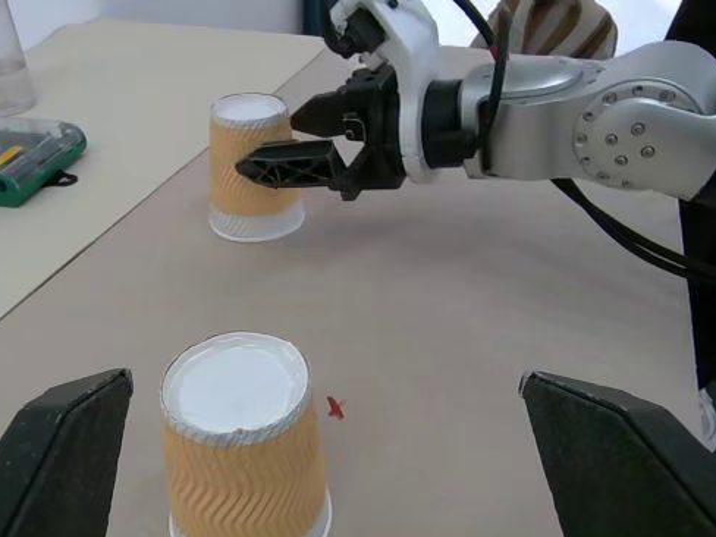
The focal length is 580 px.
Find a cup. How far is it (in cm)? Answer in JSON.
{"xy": [244, 461], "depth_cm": 18.6}
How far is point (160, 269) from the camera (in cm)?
38.6
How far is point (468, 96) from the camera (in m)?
0.309
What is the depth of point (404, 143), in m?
0.322
